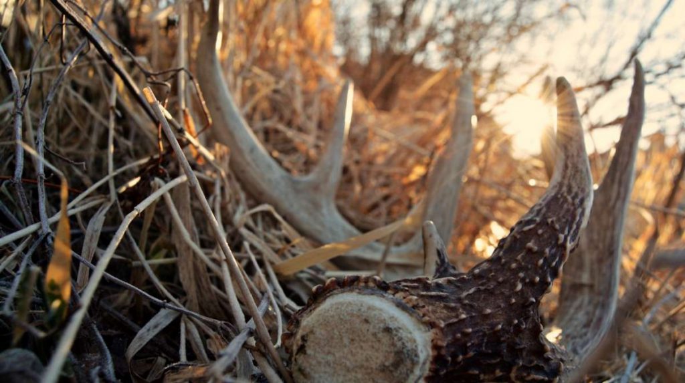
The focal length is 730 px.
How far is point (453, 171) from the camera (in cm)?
42.0
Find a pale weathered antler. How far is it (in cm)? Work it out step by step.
Pixel: (601, 242)
Endpoints: (574, 353), (638, 61)
Apparent size = √((638 - 574)² + (353 - 61)²) = 299 px
True size ≈ 15.0 cm
Distance = focal length · true size / apparent size = 730 · 15.0 / 299 = 36.6 cm
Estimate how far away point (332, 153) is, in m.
0.431
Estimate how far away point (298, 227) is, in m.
0.411
